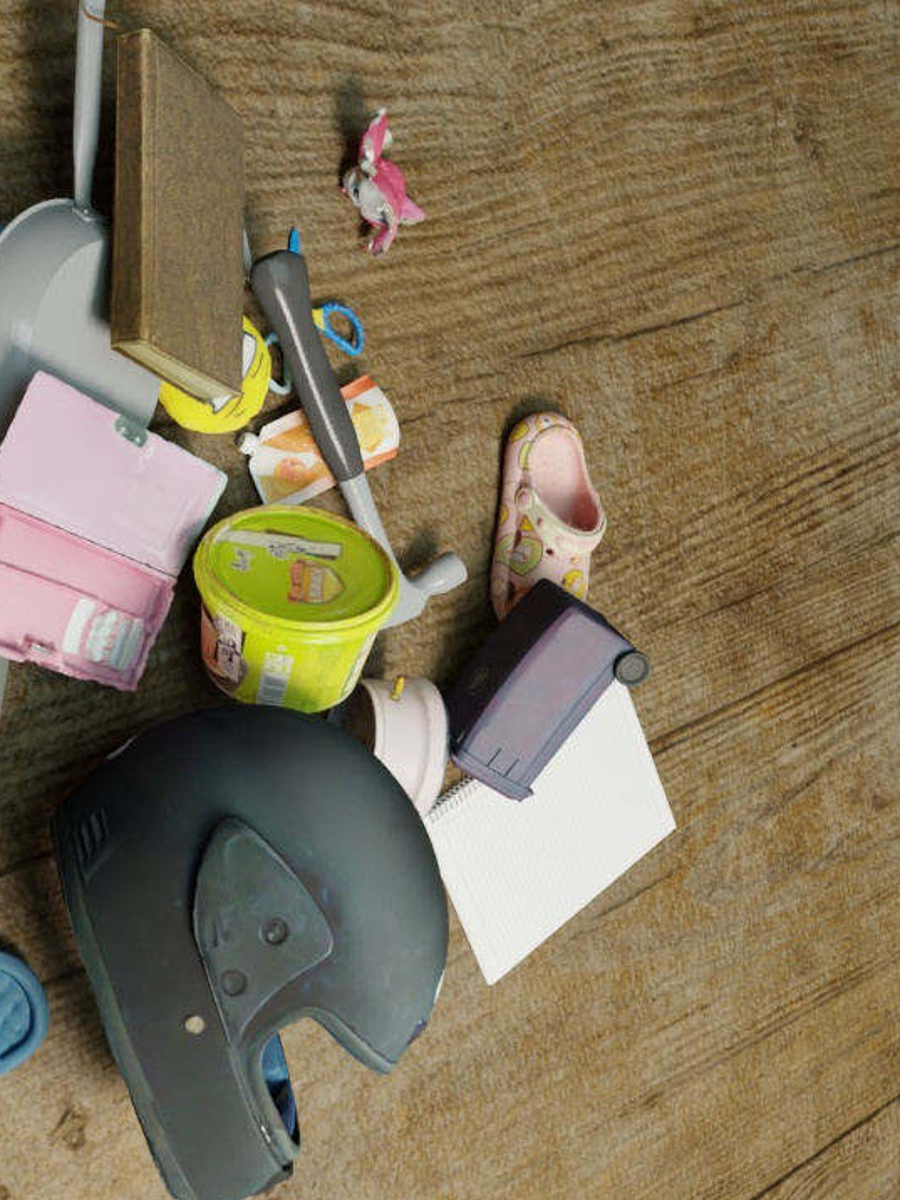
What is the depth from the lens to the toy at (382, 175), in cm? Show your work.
Opposite edges: (377, 111), (418, 222)
Real size across the view ≈ 9.0 cm
Size in the image = sqrt((418 - 377)^2 + (222 - 111)^2) = 118 px
Focal length ≈ 1540 px
Distance = focal length * real size / size in the image = 1540 * 9.0 / 118 = 117.5 cm
